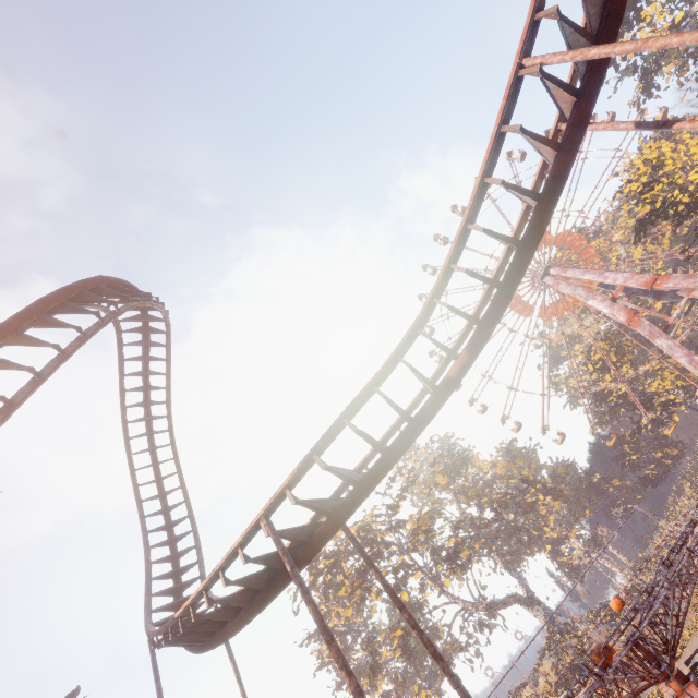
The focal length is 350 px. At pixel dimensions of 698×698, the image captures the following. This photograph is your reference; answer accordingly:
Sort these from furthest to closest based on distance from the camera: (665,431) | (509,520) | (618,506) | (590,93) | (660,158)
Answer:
1. (618,506)
2. (509,520)
3. (665,431)
4. (660,158)
5. (590,93)

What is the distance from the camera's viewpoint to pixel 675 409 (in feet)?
149

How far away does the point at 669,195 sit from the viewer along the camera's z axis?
91.8ft

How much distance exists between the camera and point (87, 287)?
38.1 ft

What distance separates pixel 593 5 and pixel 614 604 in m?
19.6

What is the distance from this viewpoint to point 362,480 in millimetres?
7523

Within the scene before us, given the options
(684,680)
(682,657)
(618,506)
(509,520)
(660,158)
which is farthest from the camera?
(618,506)

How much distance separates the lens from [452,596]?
129ft

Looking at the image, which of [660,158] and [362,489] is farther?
[660,158]

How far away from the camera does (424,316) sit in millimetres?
7410

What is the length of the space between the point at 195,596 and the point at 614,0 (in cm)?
1501

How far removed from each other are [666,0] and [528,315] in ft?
107

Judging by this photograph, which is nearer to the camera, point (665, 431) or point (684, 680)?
point (684, 680)

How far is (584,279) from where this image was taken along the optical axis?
43781 millimetres

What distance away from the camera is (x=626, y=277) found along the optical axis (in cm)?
3956

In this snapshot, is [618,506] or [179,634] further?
[618,506]

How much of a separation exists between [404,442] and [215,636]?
8.09 m

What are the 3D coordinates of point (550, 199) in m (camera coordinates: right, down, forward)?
(3.86, -2.87, 6.69)

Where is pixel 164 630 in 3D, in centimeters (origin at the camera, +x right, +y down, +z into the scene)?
(-521, 795, 984)

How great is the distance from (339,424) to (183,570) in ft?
47.1

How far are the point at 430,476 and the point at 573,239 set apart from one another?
3639 centimetres

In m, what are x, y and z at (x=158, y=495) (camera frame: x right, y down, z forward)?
(-10.05, 7.74, 18.42)

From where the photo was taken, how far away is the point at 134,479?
18.0 m
